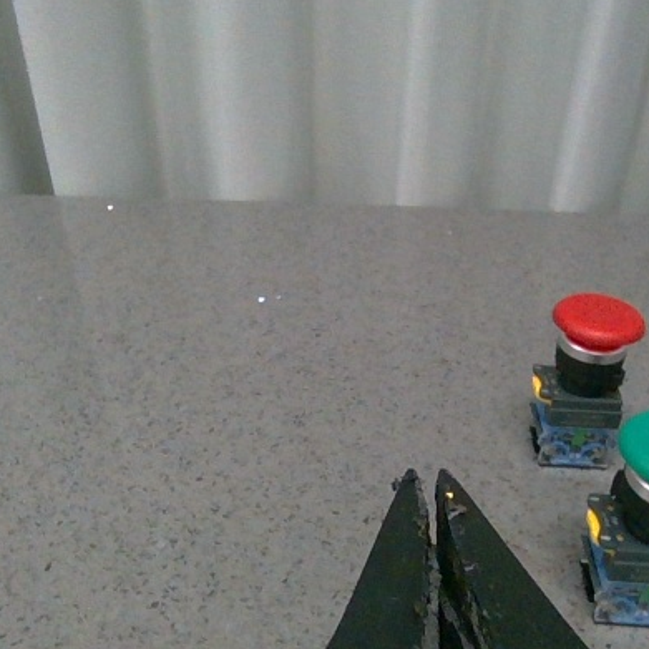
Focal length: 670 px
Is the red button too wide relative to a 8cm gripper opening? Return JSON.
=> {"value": false}
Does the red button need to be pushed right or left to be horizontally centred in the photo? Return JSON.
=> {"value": "left"}
